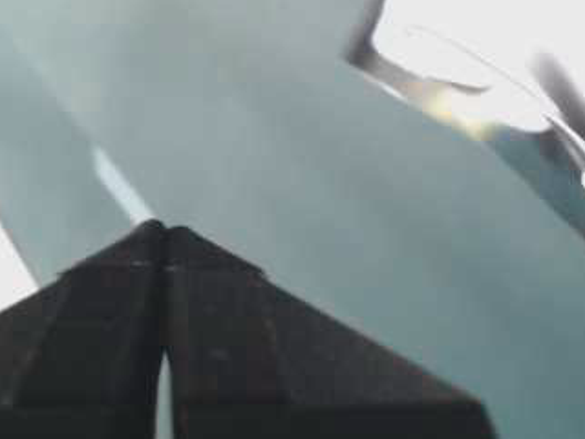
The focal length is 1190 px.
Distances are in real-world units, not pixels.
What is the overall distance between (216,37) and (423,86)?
0.441 feet

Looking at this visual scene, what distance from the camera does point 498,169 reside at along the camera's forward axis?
37.6 centimetres

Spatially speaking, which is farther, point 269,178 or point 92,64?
point 92,64

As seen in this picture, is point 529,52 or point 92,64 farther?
point 92,64

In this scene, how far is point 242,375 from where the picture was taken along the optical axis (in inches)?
3.78

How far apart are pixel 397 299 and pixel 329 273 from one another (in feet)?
0.129

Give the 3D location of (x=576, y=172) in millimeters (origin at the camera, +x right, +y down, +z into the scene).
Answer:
(81, -13, 351)

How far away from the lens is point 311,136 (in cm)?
45.5

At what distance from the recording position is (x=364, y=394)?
96 millimetres

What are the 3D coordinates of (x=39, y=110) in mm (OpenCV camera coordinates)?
(-145, -62, 672)

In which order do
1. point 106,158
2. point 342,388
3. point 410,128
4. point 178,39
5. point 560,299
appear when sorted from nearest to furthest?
point 342,388, point 560,299, point 410,128, point 178,39, point 106,158

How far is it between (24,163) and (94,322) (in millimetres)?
600

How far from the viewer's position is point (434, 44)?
396 mm

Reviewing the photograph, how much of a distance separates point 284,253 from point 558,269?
0.142 m

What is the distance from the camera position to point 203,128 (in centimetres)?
52.0

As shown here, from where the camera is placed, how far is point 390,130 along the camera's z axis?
16.44 inches

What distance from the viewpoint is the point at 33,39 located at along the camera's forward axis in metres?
0.672

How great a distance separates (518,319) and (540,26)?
0.089m

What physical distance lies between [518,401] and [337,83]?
13.93 inches

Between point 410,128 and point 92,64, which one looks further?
point 92,64

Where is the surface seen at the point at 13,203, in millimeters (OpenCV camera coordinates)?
(-170, -9, 713)

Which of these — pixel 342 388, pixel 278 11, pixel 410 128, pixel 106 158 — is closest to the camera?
pixel 342 388

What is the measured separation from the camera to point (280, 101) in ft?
1.546
